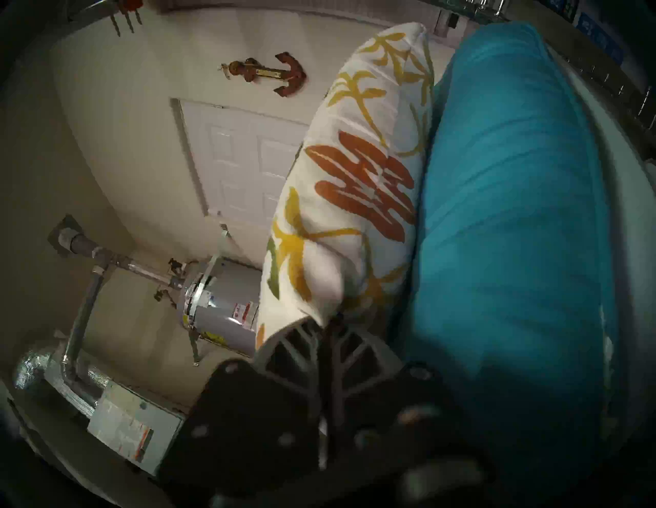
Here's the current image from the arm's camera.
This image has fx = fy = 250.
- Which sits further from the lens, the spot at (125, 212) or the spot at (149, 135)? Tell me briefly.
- I think the spot at (125, 212).
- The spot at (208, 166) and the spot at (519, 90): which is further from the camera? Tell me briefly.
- That's the spot at (208, 166).
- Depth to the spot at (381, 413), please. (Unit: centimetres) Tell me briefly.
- 6.1 cm from the camera.
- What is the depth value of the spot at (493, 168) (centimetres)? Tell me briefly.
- It's about 10.0 cm away.
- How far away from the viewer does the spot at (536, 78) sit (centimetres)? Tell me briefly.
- About 10.1 cm from the camera.
